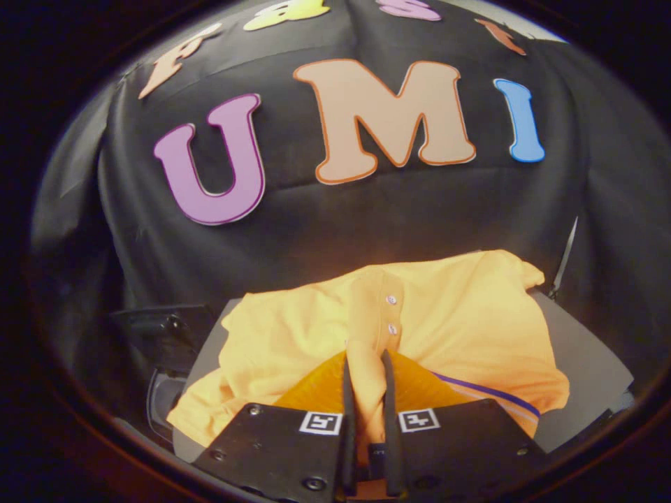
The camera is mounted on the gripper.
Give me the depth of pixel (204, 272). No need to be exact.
Roughly 64 cm from the viewpoint.
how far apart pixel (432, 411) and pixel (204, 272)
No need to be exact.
Just about 74 cm.
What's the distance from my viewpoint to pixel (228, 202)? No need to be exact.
About 54 cm.
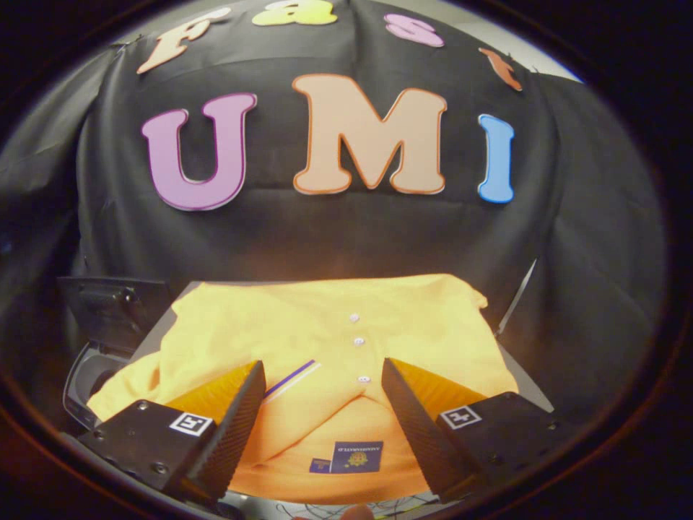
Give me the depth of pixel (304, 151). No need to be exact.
Roughly 49 cm from the viewpoint.
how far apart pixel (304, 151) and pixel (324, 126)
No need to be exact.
Just about 9 cm.
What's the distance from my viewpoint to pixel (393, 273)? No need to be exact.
About 66 cm.
